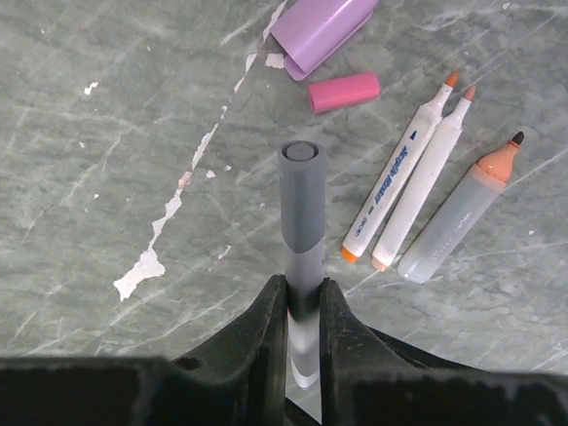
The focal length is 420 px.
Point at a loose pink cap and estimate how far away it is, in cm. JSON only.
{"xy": [343, 92], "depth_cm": 18.1}
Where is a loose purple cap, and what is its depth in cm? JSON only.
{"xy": [318, 29], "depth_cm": 15.3}
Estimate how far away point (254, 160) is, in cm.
20.0
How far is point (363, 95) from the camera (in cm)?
18.3
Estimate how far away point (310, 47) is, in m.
0.155
